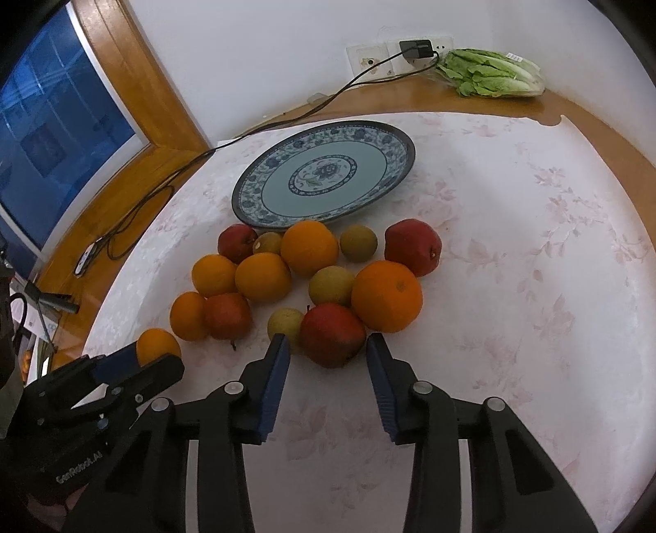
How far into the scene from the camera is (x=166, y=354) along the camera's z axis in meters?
0.123

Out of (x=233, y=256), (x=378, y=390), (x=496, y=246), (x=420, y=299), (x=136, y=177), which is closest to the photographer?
(x=378, y=390)

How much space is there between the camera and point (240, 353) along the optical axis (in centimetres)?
14.9

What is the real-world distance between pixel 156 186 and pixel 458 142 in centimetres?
54.7

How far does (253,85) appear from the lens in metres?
0.367

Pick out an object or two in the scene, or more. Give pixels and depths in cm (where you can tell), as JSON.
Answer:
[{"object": "green-brown fruit", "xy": [284, 324], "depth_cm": 12.9}, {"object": "orange", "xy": [157, 345], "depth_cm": 12.5}, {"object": "black cable", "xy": [326, 102]}, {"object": "red apple", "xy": [332, 334], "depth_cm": 10.9}, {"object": "bagged lettuce", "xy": [492, 74]}, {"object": "blue patterned plate", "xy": [253, 193], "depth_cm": 23.4}]

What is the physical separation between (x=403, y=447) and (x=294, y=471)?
5.6 cm

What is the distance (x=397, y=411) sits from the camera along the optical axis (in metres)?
0.070

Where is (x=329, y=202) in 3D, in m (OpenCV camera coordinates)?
(0.001, -0.059, 0.196)

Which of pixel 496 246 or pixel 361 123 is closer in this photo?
pixel 496 246

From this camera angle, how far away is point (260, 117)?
42.2cm

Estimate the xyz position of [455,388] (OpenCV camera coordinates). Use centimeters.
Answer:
(6.1, 5.4, 10.2)

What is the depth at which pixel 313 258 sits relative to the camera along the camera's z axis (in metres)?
0.143

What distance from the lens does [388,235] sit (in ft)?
0.445

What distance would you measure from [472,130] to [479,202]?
13.2 centimetres

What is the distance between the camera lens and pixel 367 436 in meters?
0.102

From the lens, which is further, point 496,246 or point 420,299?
point 496,246

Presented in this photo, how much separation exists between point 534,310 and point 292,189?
214 mm
